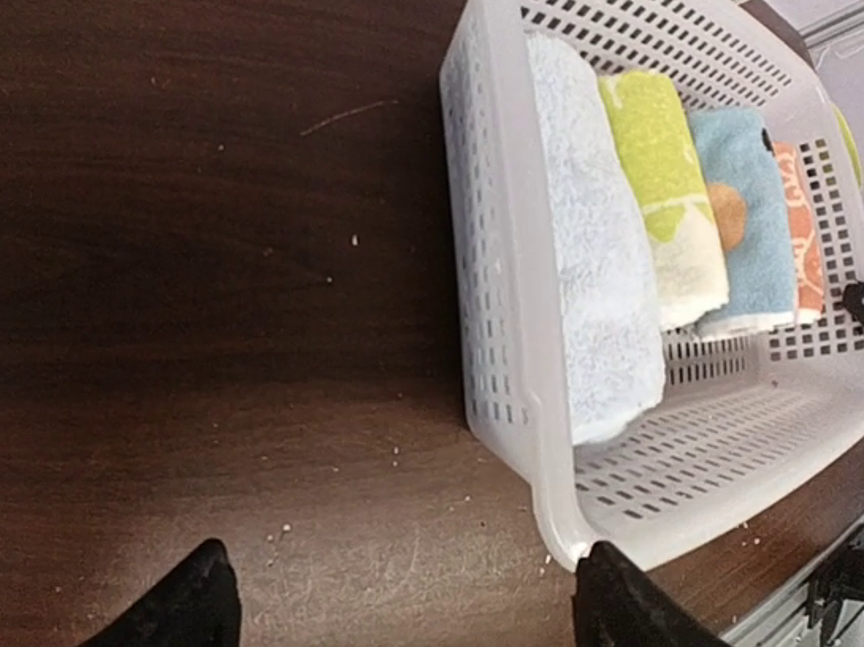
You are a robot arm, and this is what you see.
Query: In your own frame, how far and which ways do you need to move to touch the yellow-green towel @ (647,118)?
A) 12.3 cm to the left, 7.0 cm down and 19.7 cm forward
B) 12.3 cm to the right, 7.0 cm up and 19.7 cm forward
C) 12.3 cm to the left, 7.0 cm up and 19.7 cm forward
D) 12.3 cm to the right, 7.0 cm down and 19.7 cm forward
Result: B) 12.3 cm to the right, 7.0 cm up and 19.7 cm forward
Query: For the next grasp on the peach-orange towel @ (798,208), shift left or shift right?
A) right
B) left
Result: A) right
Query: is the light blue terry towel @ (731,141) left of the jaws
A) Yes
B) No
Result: B) No
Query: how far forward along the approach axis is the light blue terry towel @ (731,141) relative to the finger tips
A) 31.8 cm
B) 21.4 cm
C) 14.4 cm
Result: B) 21.4 cm
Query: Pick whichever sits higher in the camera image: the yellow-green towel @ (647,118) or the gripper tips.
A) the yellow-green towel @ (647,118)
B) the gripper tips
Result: A) the yellow-green towel @ (647,118)
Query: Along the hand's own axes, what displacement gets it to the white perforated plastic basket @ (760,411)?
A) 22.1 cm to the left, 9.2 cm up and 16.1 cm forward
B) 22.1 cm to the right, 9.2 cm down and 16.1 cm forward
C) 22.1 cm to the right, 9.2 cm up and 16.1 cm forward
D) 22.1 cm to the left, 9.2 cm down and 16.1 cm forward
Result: B) 22.1 cm to the right, 9.2 cm down and 16.1 cm forward
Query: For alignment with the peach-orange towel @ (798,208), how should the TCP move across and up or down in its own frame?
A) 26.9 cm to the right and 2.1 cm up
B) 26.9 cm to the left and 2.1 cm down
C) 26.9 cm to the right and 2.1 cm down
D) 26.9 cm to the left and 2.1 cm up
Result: A) 26.9 cm to the right and 2.1 cm up
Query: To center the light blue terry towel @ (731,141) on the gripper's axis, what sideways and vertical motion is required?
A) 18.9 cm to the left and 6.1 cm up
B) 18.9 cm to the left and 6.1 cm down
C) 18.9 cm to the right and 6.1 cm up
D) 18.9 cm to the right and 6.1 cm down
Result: C) 18.9 cm to the right and 6.1 cm up
